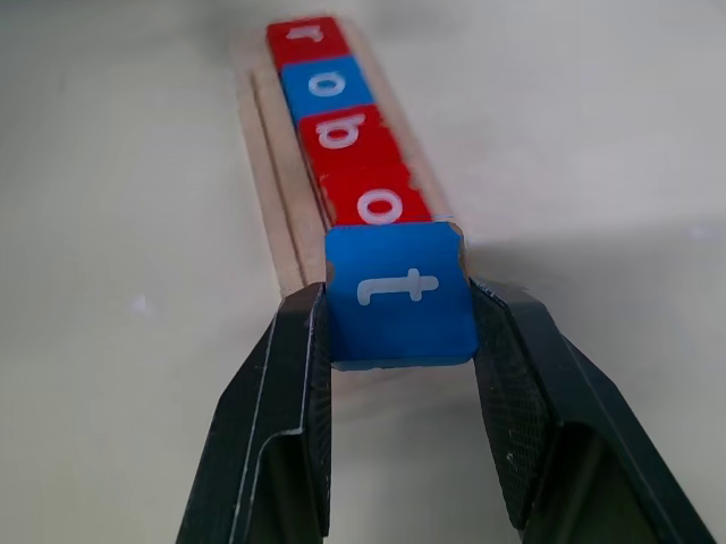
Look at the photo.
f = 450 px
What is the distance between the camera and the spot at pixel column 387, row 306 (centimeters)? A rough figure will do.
9 centimeters.

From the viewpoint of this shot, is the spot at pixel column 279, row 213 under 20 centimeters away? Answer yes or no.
Yes.

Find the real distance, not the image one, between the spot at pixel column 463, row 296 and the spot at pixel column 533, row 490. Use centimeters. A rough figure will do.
4 centimeters.

